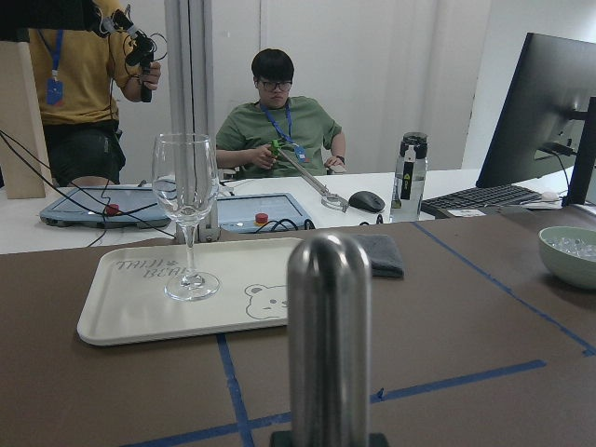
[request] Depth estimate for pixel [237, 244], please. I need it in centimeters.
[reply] About 67.9 centimeters
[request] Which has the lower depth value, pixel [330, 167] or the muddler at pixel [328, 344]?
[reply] The muddler at pixel [328, 344]
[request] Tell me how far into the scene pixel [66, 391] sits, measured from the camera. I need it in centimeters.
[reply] About 39.0 centimeters
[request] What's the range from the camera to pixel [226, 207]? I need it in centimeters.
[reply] About 109.6 centimeters
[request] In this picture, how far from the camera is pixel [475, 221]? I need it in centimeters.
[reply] About 85.2 centimeters
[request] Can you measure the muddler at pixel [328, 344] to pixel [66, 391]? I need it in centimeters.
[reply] About 38.4 centimeters
